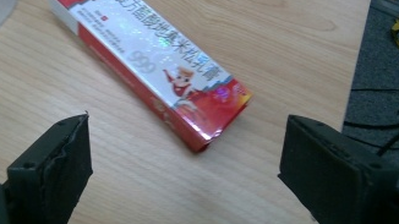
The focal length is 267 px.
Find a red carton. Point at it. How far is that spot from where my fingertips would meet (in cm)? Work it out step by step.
Where the fingertips would meet: at (184, 128), depth ≈ 11.2 cm
Red carton: at (149, 58), depth ≈ 15.2 cm
Ahead = object depth - fingertip depth = 15.2 - 11.2 = 4.0 cm
Right of the fingertips ≈ -1.7 cm
Down from the fingertips ≈ -3.7 cm
Straight-line distance = sqrt(ahead^2 + right^2 + down^2) = sqrt(4.0^2 + (-1.7)^2 + (-3.7)^2) = 5.7 cm
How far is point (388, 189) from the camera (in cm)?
6.2
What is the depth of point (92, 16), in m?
0.160
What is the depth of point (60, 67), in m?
0.171
